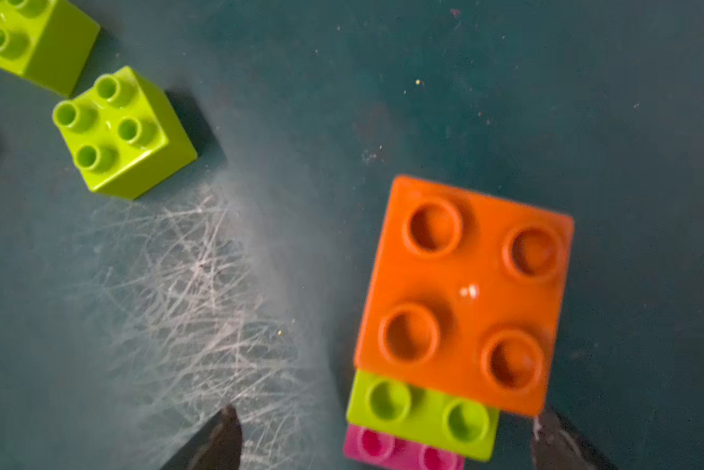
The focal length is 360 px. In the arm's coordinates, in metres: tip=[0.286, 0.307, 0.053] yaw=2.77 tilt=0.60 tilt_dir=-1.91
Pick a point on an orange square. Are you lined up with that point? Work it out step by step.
Orange square: pixel (466, 295)
Spot straight below the gripper: (376, 430)
Error right in the picture ~ 0.016 m
Error up in the picture ~ 0.035 m
Picture right, in the arm's axes = (cos(yaw), sin(yaw)) = (cos(2.77), sin(2.77)) = (-0.932, 0.363)
Picture up, in the arm's axes = (-sin(yaw), cos(yaw)) = (-0.363, -0.932)
Move = error right * picture right + error up * picture up = 0.016 * (-0.932, 0.363) + 0.035 * (-0.363, -0.932) = (-0.028, -0.027) m
Target = tip + move = (0.286, 0.307) + (-0.028, -0.027) = (0.258, 0.280) m
Length of the move = sqrt((-0.028)**2 + (-0.027)**2) = 0.039 m
Lined up (within 0.02 m)? 0.039 >= 0.02, so no
